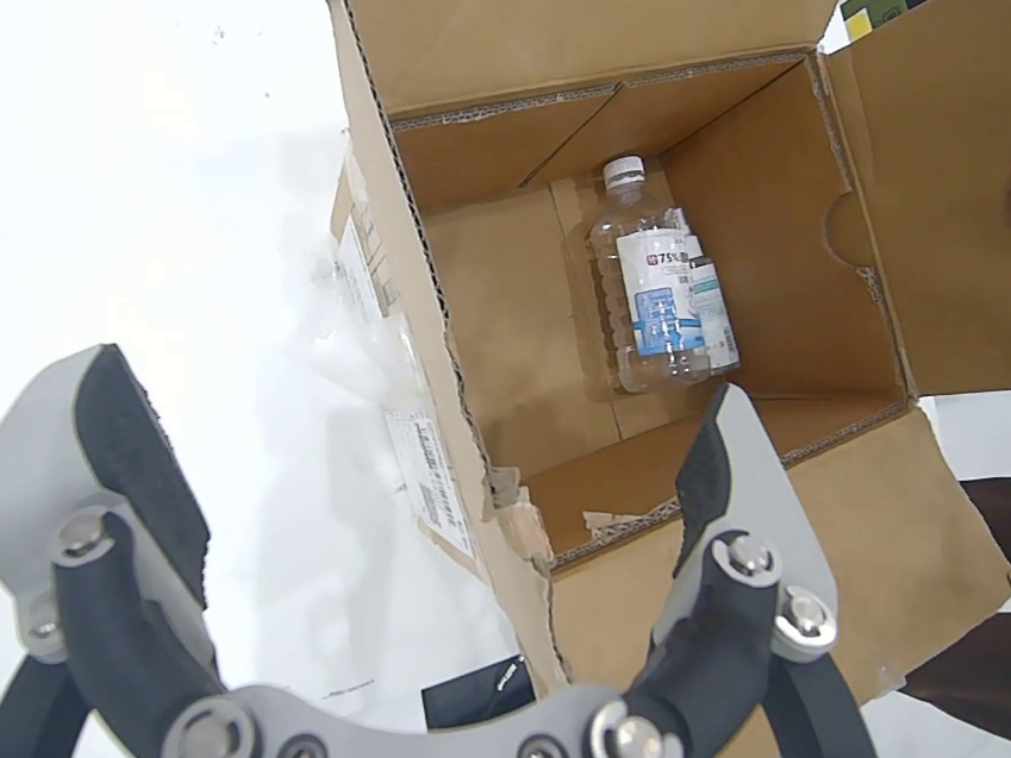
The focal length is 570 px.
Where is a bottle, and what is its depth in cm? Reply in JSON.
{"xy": [638, 245], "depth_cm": 42.0}
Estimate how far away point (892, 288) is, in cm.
34.5
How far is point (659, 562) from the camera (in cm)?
28.8
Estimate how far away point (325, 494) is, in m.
0.409
